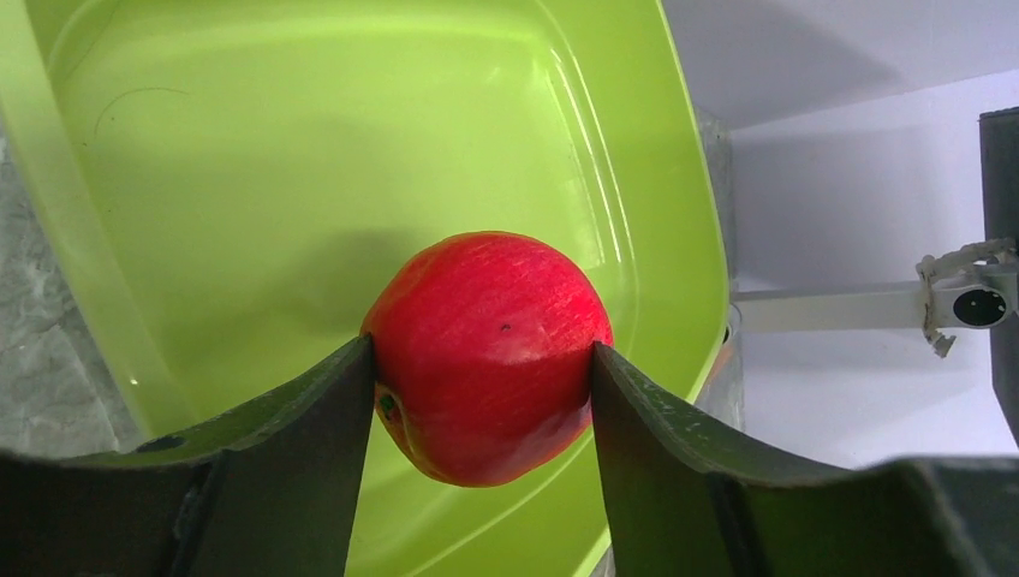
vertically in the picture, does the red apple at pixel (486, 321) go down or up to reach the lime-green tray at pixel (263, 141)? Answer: up
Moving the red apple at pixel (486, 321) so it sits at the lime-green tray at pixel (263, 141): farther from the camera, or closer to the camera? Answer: farther
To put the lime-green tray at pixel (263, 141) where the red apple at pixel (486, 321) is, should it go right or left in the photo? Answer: right
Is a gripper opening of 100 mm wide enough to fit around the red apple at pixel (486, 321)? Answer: yep
